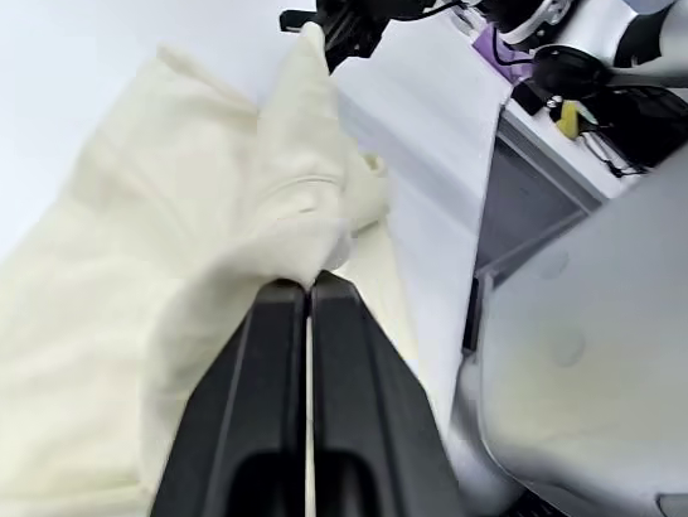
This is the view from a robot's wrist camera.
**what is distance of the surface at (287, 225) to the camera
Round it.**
From the lens, the surface at (287, 225) is about 0.10 metres away.

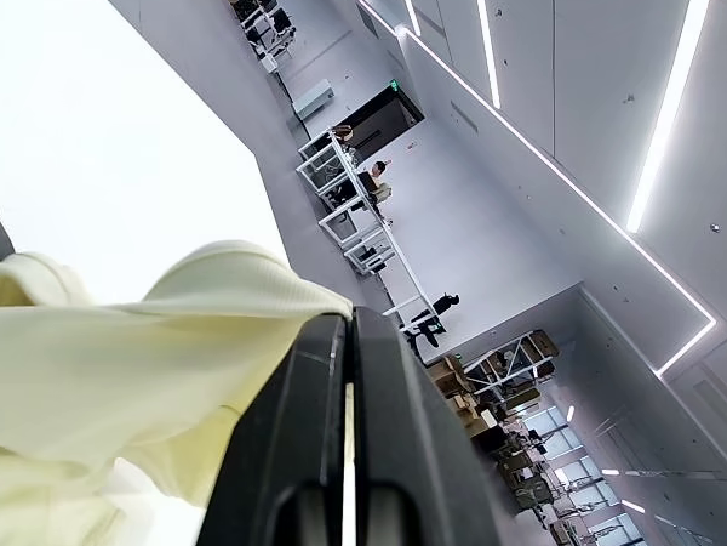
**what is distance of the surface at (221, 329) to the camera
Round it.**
From the lens, the surface at (221, 329) is about 0.11 metres away.

